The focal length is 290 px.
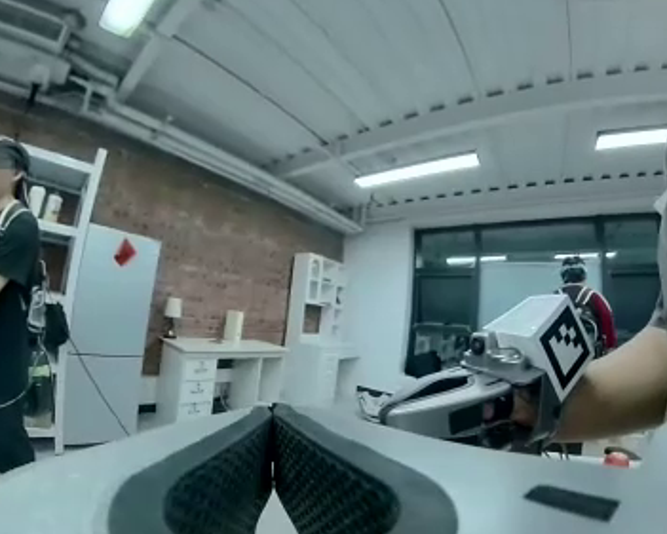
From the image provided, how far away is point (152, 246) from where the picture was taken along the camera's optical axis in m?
1.732

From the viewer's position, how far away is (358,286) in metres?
4.557

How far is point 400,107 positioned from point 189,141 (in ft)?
6.135

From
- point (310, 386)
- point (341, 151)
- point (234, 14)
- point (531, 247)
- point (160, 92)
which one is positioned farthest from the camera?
point (531, 247)

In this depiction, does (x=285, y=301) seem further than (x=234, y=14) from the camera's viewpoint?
Yes

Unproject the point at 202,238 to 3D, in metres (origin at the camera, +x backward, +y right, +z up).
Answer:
(-2.721, -1.329, 0.298)

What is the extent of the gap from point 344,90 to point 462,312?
3.265m

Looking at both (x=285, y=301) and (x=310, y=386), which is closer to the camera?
(x=310, y=386)

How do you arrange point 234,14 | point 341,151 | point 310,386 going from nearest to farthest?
point 234,14 < point 341,151 < point 310,386

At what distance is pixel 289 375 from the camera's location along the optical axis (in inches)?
137.17

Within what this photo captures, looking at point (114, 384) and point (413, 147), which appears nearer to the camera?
point (114, 384)

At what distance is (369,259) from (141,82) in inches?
148.63

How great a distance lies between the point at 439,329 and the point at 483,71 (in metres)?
3.289

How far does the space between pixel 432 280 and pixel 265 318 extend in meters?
2.540

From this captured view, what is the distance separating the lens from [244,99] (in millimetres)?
2230

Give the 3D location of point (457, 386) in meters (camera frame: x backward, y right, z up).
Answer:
(-0.265, 0.121, -0.112)

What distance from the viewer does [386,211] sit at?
454.4 cm

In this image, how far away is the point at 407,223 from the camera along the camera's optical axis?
4392 millimetres

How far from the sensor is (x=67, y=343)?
48.20 inches

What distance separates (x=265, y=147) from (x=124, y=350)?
2.526 m

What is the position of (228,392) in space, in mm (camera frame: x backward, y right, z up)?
(-2784, -1070, -1362)

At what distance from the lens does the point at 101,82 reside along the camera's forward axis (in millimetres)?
1517

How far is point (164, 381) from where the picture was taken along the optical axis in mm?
2130
